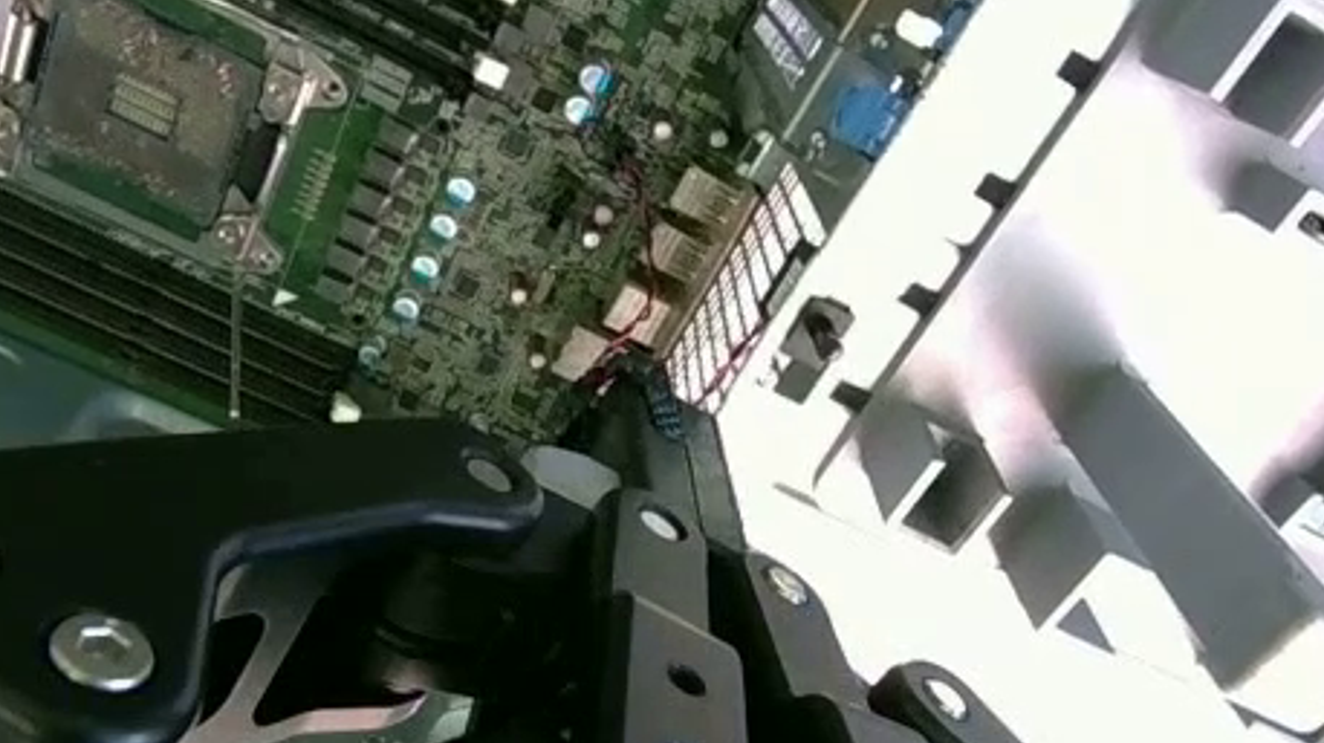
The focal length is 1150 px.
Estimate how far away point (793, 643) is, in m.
0.118
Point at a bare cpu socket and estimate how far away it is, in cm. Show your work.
Pixel: (137, 93)
Endpoints: (44, 69), (242, 143)
Size in pixels = √((242 - 44)² + (143 - 69)²) = 211 px
Actual size ≈ 5.8 cm
Depth = focal length · actual size / size in pixels = 1150 · 5.8 / 211 = 31.6 cm
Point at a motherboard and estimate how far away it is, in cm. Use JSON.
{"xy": [513, 154], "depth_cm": 33.1}
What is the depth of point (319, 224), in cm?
34.4
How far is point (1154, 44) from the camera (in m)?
0.321
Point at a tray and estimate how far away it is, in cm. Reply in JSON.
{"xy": [1183, 403], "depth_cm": 38.1}
